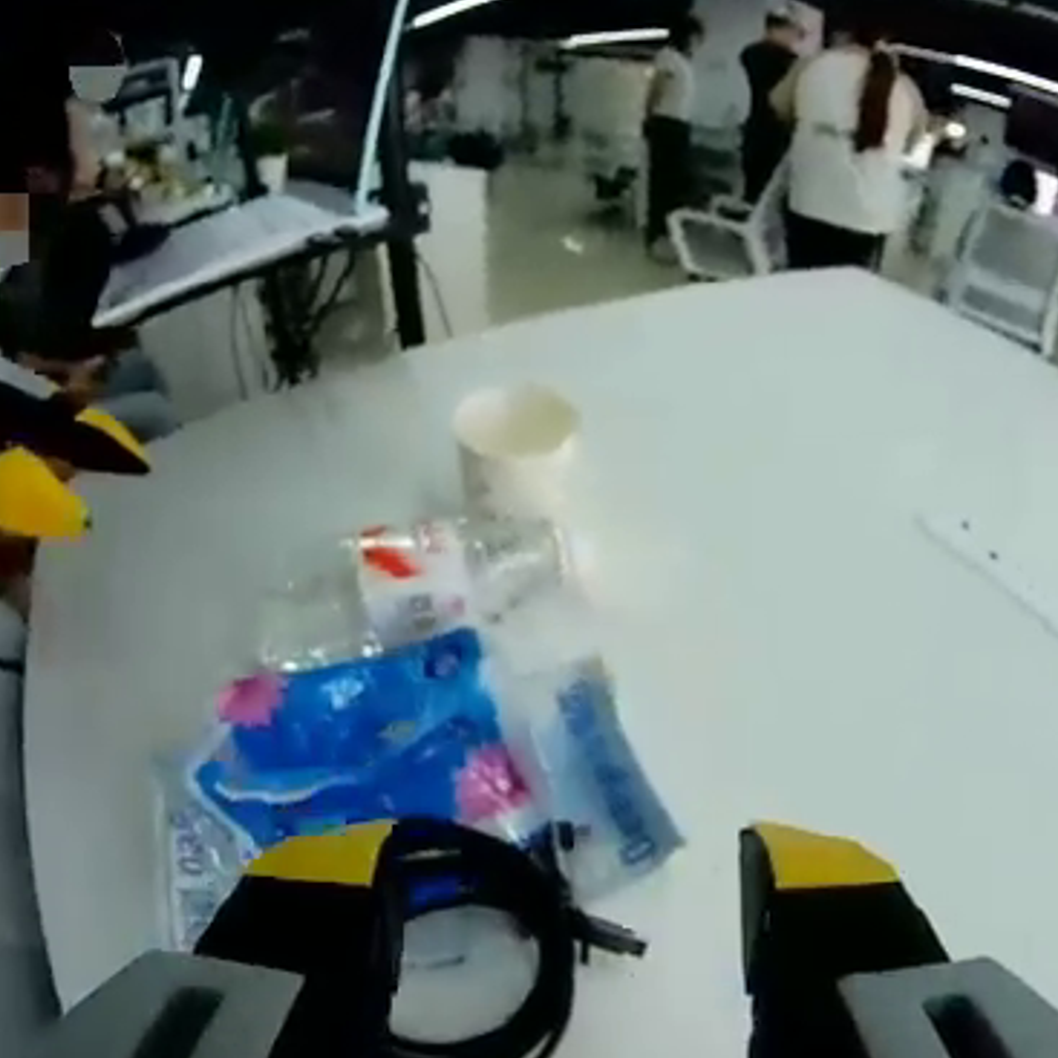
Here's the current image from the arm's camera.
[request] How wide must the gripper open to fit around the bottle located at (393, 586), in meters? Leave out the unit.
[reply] 0.053
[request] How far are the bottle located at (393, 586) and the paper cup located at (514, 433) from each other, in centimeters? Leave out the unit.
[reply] 12.0
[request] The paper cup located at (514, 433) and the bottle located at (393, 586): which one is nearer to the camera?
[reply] bottle
